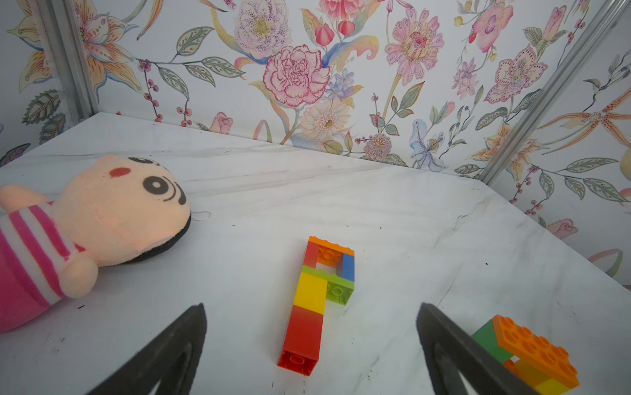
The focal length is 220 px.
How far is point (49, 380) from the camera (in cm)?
15.9
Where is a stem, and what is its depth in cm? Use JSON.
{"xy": [397, 78], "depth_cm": 58.7}
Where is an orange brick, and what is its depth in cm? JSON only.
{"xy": [531, 347], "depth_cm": 21.3}
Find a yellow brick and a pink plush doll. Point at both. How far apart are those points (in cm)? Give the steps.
Yellow brick: at (310, 299), depth ≈ 22.3 cm
Pink plush doll: at (117, 216), depth ≈ 19.3 cm
Gap in the image plane ≈ 18.7 cm
Depth gap = 22.3 − 19.3 = 3.0 cm
Straight-line distance = √(gap in the image plane² + depth gap²) = √(18.7² + 3.0²) = 18.9 cm
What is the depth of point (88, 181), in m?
0.197
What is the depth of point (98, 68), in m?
0.454
